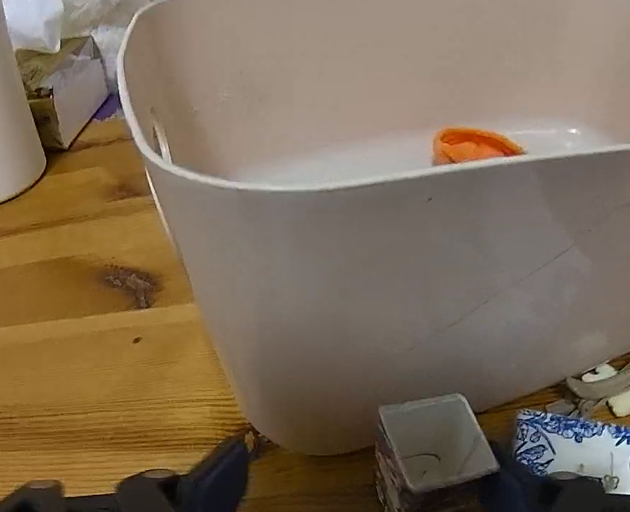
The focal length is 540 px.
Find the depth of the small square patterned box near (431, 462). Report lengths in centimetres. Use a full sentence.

The camera sees the small square patterned box near (431, 462) at a depth of 11.6 cm.

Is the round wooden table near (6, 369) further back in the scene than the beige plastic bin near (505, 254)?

Yes.

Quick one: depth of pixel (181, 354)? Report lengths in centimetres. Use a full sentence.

From the viewpoint of this photo, pixel (181, 354) is 21.4 cm away.

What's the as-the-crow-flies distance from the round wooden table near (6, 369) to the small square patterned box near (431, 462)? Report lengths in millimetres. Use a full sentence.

From the round wooden table near (6, 369) to the small square patterned box near (431, 462) it is 195 mm.

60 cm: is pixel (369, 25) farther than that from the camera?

No.

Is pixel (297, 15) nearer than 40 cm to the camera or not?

Yes.

